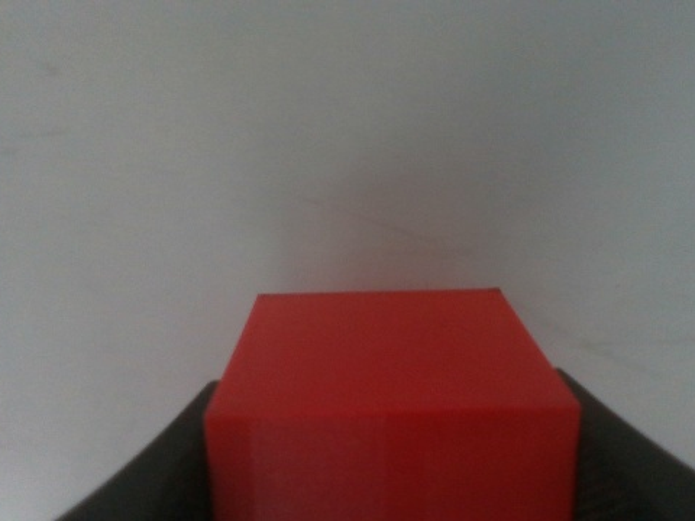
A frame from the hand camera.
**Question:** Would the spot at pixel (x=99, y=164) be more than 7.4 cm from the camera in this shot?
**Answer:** Yes.

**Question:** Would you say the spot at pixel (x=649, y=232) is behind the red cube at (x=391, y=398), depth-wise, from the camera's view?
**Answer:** Yes.

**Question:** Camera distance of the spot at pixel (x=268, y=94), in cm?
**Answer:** 14.2

